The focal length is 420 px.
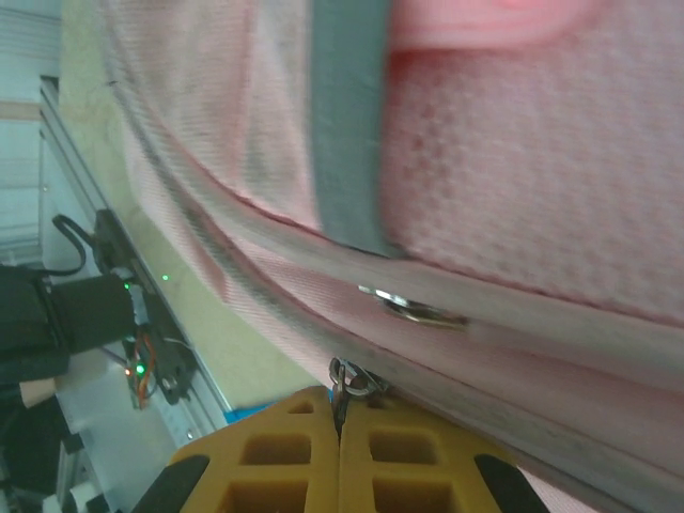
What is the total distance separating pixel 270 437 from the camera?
2.82 inches

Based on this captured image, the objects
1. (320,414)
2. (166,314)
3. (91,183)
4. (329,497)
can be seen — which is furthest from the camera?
(91,183)

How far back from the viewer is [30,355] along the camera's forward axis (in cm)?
30.1

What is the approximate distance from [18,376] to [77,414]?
0.494 m

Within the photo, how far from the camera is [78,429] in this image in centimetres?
72.2

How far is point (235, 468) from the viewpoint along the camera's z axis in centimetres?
6.1

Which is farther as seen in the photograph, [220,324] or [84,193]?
[84,193]

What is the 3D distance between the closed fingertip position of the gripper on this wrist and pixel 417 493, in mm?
36

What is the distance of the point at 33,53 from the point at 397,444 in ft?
2.003

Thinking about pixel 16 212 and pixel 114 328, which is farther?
pixel 16 212

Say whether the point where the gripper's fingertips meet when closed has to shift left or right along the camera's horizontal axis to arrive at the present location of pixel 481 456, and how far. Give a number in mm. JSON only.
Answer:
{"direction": "right", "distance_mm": 21}

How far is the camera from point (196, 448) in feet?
0.215

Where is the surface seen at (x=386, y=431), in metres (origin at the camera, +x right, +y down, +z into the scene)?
(0.008, 0.030, 0.071)

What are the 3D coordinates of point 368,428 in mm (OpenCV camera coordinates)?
(5, 30, 71)

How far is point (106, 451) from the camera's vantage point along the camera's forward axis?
608 millimetres

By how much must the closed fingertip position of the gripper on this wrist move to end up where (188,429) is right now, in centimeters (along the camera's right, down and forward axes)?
(-13.8, 12.5, 28.6)

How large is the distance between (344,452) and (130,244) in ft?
1.297

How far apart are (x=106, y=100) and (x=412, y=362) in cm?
40.5

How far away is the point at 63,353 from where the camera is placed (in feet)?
1.061

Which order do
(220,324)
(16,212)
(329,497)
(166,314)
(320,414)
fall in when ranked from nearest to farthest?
1. (329,497)
2. (320,414)
3. (220,324)
4. (166,314)
5. (16,212)

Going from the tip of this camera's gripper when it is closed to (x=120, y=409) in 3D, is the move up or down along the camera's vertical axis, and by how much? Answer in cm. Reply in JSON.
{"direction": "down", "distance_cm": 15.9}

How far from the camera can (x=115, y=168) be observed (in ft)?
1.280

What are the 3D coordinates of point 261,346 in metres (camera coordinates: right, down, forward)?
(-0.051, 0.060, 0.272)

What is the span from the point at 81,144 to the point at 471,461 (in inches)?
19.89

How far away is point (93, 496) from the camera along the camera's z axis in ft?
2.247

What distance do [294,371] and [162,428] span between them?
254mm

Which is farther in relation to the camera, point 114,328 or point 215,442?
point 114,328
